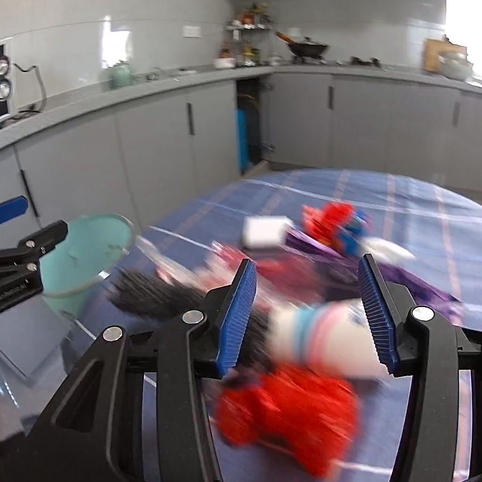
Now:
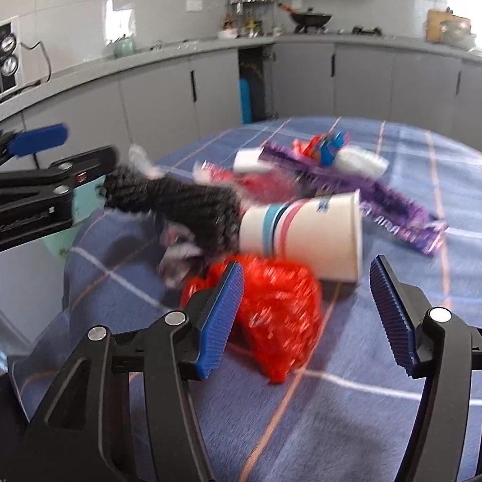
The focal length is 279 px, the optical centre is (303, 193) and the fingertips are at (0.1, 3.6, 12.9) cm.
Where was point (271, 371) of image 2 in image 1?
[310, 468]
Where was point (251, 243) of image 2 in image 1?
[282, 352]
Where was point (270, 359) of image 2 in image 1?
[308, 457]
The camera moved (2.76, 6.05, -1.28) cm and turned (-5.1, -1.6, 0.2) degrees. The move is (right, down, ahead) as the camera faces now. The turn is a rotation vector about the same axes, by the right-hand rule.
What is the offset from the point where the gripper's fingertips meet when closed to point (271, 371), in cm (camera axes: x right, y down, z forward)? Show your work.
Match in image 1: (310, 468)
Lens distortion: too large to triangulate
Depth by eye ≈ 13.3 cm
Right of the camera ≈ -1.8 cm
Down from the camera ≈ 10.0 cm
From the fingertips = (right, down, depth) − fingertips = (-1.8, 10.0, 13.3) − (0.1, 3.6, 12.9) = (-1.9, 6.4, 0.4) cm
If I closed now, would that point be between the fingertips? no
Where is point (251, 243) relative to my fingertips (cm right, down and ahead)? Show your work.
Match in image 1: (282, 352)
Lens distortion: too large to triangulate
Depth by eye ≈ 19.3 cm
Right of the camera = (x − centre x) × depth / focal length = (251 − 303) × 19.3 / 279 = -3.6 cm
Down from the camera = (y − centre y) × depth / focal length = (243 − 193) × 19.3 / 279 = 3.5 cm
From the fingertips = (right, down, depth) − fingertips = (-3.6, 3.5, 19.3) − (0.1, 3.6, 12.9) = (-3.7, -0.1, 6.4) cm
If I closed now, would that point be between the fingertips? no
